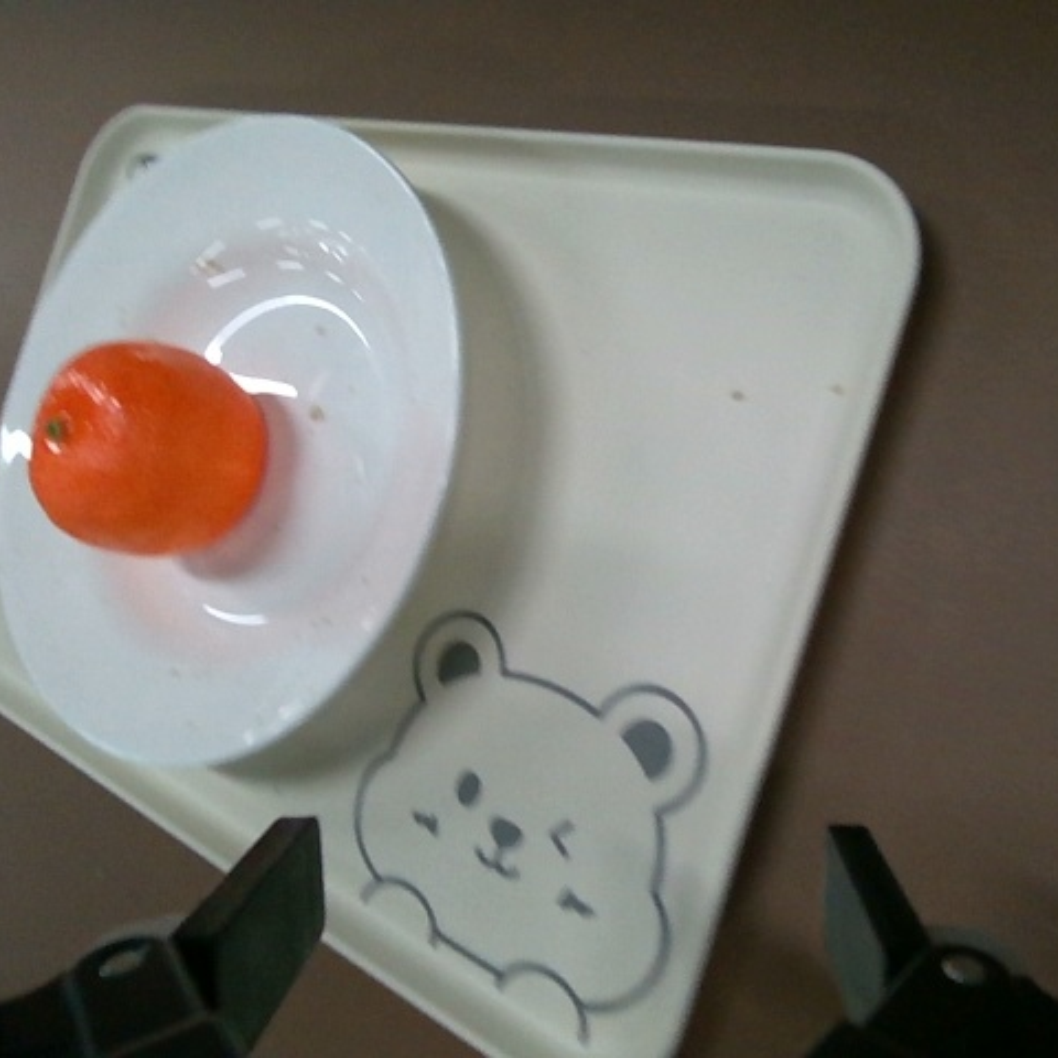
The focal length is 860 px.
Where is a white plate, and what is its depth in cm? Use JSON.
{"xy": [270, 247], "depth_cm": 31.4}
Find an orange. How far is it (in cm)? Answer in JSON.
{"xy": [148, 461], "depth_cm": 27.5}
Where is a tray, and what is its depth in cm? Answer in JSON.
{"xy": [530, 781], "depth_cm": 25.2}
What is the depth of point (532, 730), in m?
0.254
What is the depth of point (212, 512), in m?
0.294
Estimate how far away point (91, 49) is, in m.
0.417
